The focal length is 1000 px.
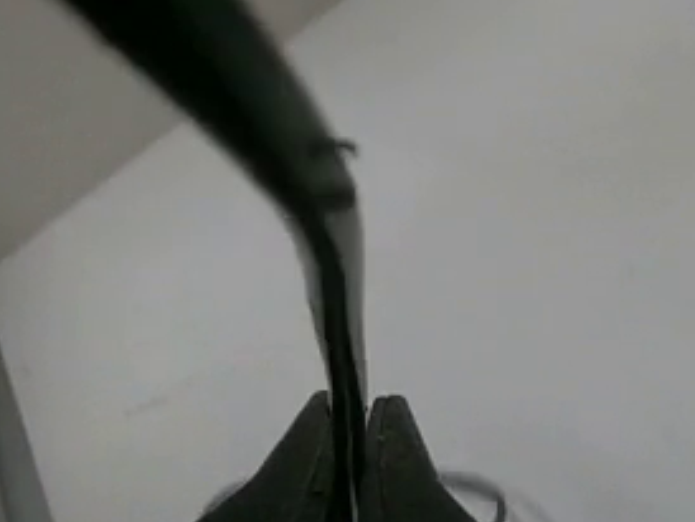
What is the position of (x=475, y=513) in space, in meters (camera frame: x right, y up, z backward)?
(0.046, -0.090, -0.349)

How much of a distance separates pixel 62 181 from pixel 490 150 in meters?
0.337

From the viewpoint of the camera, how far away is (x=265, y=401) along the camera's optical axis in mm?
453

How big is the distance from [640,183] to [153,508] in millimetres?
257

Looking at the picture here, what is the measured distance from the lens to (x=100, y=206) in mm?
694

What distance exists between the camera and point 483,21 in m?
0.609

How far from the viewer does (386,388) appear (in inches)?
16.46

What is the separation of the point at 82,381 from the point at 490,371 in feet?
0.824

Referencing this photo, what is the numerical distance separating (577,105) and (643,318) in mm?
157

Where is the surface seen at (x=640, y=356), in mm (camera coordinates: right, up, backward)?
(108, -35, -362)

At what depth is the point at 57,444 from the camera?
1.683 ft

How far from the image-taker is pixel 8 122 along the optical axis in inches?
26.66

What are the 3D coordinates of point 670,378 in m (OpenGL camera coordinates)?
(0.115, -0.042, -0.348)

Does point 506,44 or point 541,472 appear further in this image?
point 506,44

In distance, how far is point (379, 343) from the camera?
44.2 centimetres

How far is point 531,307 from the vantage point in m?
0.409

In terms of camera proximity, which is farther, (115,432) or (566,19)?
(566,19)

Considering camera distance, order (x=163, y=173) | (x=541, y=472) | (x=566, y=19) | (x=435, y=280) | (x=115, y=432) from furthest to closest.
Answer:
(x=163, y=173) → (x=566, y=19) → (x=115, y=432) → (x=435, y=280) → (x=541, y=472)

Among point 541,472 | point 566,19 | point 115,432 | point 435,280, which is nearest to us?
point 541,472

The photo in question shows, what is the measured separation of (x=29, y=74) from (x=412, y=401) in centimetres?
39.9

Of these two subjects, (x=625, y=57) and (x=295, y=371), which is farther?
(x=625, y=57)

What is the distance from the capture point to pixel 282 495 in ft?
0.333

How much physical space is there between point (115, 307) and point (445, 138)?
0.701 feet
